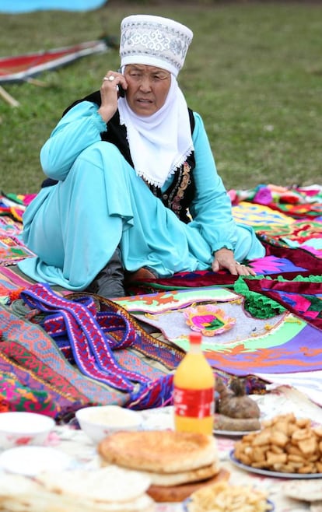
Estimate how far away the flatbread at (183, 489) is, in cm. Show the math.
Edges: (147, 494), (229, 475)
Real span ≈ 23.9 cm
Span in the image = √((229 − 147)² + (494 − 475)²) = 84 px
Focal length ≈ 1760 px
Depth = focal length × real span ÷ span in the image = 1760 × 23.9 ÷ 84 = 500.8 cm
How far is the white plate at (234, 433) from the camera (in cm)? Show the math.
Edges: (213, 431), (250, 432)
Real span ≈ 12.4 cm
Span in the image = √((250 − 213)² + (432 − 431)²) = 37 px
Depth = focal length × real span ÷ span in the image = 1760 × 12.4 ÷ 37 = 589.8 cm
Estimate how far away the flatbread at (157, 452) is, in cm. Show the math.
Edges: (98, 452), (216, 452)
Real span ≈ 33.6 cm
Span in the image = 216 − 98 = 118 px
Depth = focal length × real span ÷ span in the image = 1760 × 33.6 ÷ 118 = 501.2 cm
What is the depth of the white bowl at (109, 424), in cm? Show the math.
Edges: (82, 431), (138, 412)
Real span ≈ 18.3 cm
Span in the image = √((138 − 82)² + (431 − 412)²) = 59 px
Depth = focal length × real span ÷ span in the image = 1760 × 18.3 ÷ 59 = 545.9 cm
